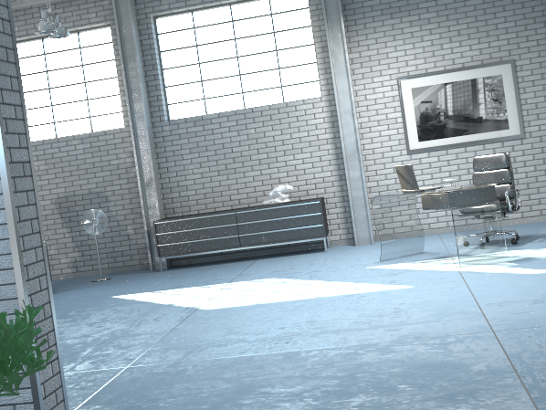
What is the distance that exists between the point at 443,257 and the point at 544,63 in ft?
11.5

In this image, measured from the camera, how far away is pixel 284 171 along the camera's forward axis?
10966mm

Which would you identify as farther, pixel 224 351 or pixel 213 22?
pixel 213 22

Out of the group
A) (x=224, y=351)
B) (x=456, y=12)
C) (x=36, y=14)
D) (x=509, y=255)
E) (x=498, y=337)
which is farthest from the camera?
(x=36, y=14)

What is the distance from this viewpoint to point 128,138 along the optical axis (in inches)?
443

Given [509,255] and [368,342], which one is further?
[509,255]

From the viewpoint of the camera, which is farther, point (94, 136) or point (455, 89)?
point (94, 136)

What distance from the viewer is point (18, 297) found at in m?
3.82

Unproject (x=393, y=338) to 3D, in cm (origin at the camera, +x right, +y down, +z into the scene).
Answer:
(76, 84, 517)

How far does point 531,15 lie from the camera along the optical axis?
10.4 meters

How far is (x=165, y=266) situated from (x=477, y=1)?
17.6 feet

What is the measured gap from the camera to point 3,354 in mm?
566

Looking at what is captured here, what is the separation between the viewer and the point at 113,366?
5424 millimetres

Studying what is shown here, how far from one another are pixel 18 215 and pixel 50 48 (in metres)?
8.24

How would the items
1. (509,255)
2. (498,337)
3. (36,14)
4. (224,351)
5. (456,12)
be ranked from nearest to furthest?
1. (498,337)
2. (224,351)
3. (509,255)
4. (456,12)
5. (36,14)

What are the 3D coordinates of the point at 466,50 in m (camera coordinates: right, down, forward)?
(2.49, -2.00, 10.52)

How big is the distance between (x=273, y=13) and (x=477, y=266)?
504 centimetres

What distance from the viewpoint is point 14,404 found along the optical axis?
12.7 ft

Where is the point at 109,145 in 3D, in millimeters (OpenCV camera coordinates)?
(-2306, -835, 11292)

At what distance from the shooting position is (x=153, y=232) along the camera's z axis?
1106 centimetres

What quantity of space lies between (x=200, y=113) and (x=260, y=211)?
1781 mm

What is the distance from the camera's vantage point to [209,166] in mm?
11109

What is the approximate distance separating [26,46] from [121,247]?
325cm
